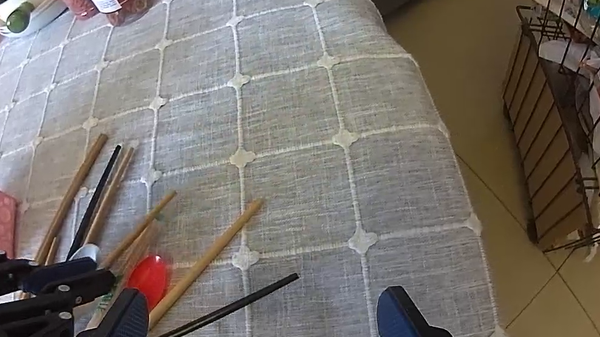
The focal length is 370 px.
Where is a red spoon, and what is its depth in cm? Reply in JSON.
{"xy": [152, 273], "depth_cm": 22.6}
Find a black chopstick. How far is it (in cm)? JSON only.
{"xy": [230, 308], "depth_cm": 21.6}
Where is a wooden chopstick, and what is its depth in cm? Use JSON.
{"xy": [253, 207], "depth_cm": 23.6}
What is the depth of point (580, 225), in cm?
27.8
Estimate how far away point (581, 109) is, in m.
0.276
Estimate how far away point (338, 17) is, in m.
0.277
